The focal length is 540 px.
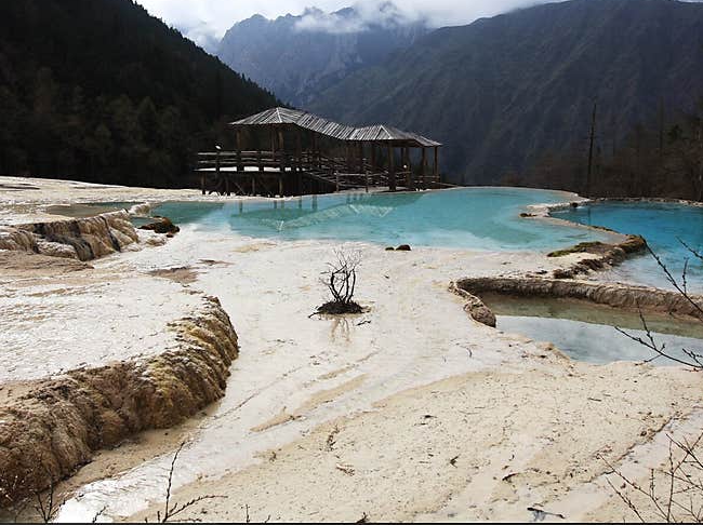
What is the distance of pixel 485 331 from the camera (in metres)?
5.48

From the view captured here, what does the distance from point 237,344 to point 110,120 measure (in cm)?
3777

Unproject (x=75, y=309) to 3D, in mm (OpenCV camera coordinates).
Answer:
(-2175, 368, 4201)

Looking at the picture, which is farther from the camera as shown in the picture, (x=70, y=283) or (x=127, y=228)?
(x=127, y=228)

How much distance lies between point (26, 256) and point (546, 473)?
5.82 meters

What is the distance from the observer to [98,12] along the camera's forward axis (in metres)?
53.8

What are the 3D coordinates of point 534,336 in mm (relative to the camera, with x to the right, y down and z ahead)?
(2072, 834, 6217)

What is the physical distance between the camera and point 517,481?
2709 mm

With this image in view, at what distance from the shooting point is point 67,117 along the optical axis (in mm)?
34353

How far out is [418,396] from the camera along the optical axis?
3.93 metres

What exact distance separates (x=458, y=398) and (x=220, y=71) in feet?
187

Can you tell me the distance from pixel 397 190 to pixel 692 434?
78.7 ft

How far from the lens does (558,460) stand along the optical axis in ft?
9.53

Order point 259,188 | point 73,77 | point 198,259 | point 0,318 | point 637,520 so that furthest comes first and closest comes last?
point 73,77 → point 259,188 → point 198,259 → point 0,318 → point 637,520

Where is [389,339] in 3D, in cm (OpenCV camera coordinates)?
(36, 74, 522)

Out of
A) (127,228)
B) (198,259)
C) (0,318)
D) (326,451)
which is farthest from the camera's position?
(127,228)

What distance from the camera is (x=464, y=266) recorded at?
8743mm

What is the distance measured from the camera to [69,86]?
40620 millimetres

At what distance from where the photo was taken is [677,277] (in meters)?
8.45

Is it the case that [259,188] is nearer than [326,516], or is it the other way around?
[326,516]

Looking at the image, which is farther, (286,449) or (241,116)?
(241,116)

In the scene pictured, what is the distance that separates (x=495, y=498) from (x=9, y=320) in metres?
3.41

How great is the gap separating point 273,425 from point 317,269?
4961mm
